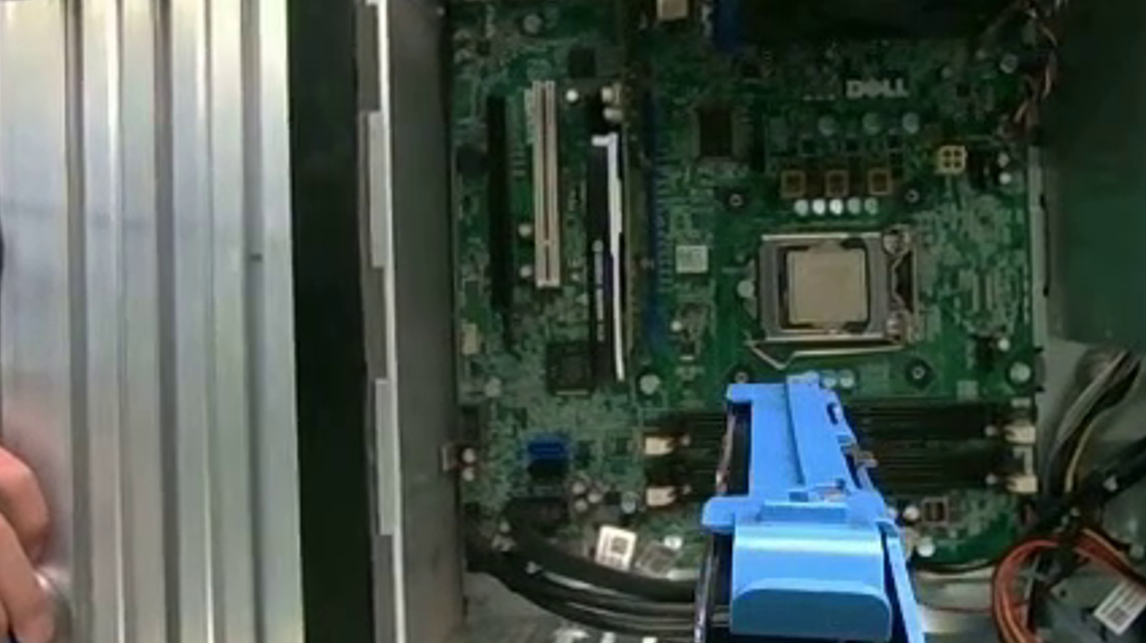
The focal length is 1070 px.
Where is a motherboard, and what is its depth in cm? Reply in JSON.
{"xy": [712, 198], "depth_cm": 45.4}
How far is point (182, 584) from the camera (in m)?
0.470
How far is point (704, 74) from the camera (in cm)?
45.5
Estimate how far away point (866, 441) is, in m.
0.447
